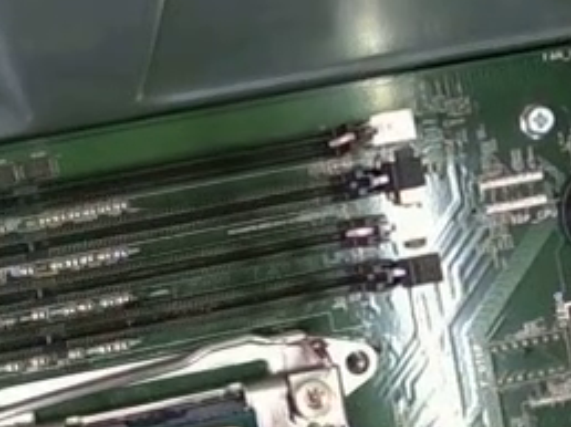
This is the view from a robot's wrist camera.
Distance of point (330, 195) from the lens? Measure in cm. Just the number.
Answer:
19.9
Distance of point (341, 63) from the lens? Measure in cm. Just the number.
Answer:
18.7
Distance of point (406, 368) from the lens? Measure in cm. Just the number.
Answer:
20.5
